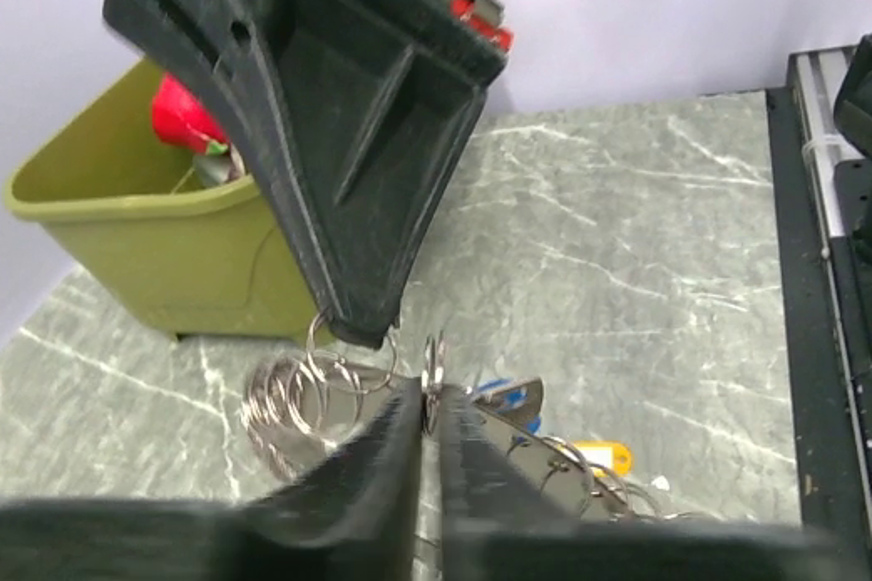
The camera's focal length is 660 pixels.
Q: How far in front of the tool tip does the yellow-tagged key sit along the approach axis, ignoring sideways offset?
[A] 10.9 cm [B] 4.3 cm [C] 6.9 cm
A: [A] 10.9 cm
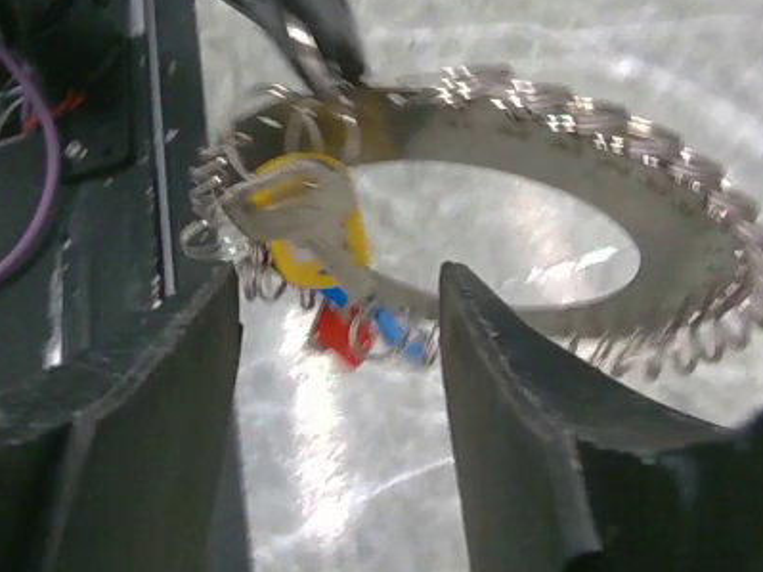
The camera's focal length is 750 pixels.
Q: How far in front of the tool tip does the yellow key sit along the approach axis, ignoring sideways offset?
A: 1.3 cm
